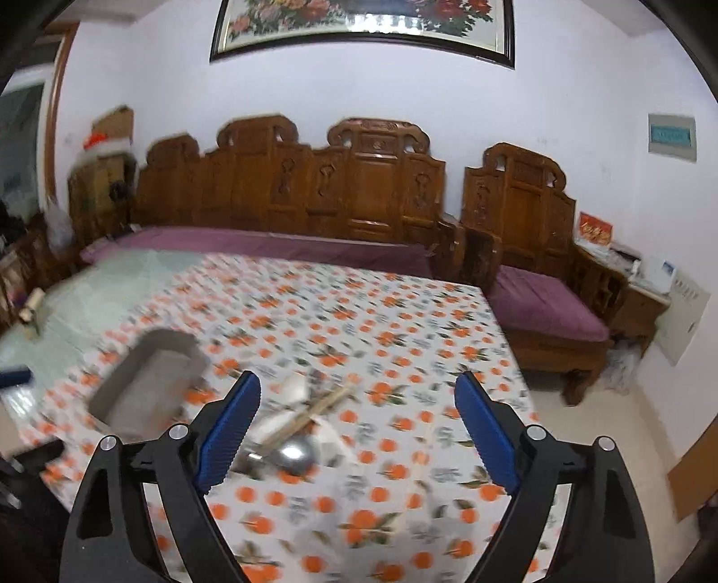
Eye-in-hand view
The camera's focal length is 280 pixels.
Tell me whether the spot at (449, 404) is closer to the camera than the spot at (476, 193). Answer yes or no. yes
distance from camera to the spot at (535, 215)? 47.3 inches
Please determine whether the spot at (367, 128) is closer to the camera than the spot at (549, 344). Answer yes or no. no
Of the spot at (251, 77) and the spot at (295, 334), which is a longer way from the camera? the spot at (251, 77)
